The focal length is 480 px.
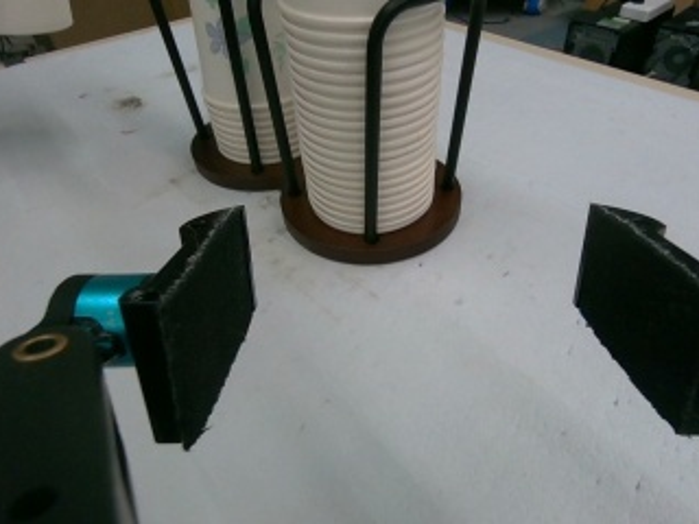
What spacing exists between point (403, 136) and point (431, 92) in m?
0.02

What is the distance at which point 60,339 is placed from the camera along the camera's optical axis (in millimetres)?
71

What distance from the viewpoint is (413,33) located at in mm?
189

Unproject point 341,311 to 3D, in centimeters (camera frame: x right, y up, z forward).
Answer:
(-0.3, -2.4, 23.1)

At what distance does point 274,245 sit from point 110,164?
160 millimetres

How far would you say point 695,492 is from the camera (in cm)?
15.8

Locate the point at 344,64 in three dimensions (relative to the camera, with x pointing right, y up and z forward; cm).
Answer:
(-0.2, 7.9, 19.1)

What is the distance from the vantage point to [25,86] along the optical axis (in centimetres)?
46.2

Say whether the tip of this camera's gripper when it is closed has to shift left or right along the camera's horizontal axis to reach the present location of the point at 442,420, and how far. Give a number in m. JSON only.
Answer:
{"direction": "right", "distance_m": 0.021}

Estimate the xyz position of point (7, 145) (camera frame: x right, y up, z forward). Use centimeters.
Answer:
(-26.1, 8.9, 37.6)

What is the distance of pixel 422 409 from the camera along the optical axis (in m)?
0.19

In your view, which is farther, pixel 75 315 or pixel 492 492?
pixel 492 492

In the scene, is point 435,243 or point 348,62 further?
point 435,243

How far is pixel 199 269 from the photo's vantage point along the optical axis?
8.7 cm

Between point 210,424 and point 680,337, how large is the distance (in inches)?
6.63

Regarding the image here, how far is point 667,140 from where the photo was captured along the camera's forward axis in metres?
0.33

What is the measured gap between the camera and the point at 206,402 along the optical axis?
0.09 metres

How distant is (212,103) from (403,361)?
19.9 cm

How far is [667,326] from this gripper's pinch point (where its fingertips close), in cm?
5.2

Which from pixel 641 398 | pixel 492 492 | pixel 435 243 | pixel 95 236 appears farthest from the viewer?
pixel 95 236

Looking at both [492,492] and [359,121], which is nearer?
[492,492]

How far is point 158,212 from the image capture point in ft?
0.98

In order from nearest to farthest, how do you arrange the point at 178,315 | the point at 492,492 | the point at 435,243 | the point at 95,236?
the point at 178,315 → the point at 492,492 → the point at 435,243 → the point at 95,236

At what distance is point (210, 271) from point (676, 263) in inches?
3.27

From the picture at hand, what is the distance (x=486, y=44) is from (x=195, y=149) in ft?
1.07

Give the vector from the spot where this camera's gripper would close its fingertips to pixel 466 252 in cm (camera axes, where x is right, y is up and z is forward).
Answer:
(4.8, 1.2, 14.4)

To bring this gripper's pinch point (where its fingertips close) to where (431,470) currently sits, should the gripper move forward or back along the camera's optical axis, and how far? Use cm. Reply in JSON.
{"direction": "forward", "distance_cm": 6.0}
